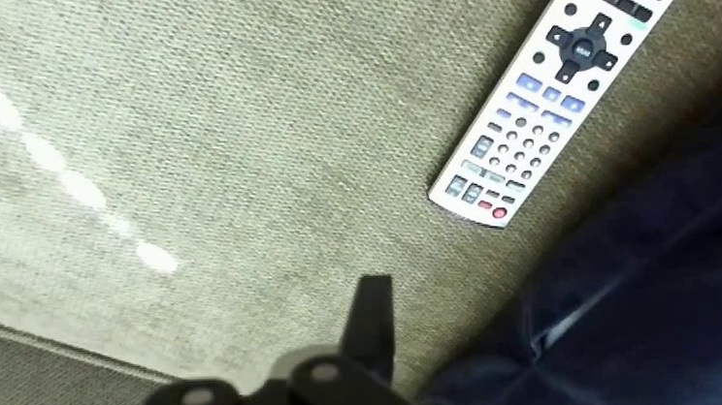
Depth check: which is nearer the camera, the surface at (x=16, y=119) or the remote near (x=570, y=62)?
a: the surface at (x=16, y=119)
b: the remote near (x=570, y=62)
b: the remote near (x=570, y=62)
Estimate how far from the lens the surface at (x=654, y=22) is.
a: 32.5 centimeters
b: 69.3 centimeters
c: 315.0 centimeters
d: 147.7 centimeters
a: 32.5 centimeters
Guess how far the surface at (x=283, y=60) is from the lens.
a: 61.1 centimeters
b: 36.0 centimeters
b: 36.0 centimeters
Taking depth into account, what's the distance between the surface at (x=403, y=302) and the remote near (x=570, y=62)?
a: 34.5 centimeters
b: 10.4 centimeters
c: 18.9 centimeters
c: 18.9 centimeters
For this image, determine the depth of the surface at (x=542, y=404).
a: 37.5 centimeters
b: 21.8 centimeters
a: 37.5 centimeters
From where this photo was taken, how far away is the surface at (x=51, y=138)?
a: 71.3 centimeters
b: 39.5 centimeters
b: 39.5 centimeters
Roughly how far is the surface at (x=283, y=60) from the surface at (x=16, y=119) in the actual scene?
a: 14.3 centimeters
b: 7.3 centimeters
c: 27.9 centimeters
a: 14.3 centimeters
